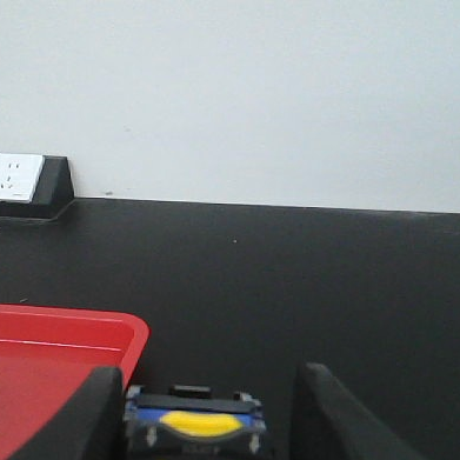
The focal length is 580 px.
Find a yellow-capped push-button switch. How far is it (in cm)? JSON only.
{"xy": [193, 424], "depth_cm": 9.7}
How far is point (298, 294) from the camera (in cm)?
66.0
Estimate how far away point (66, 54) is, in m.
0.829
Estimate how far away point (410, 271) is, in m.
0.701
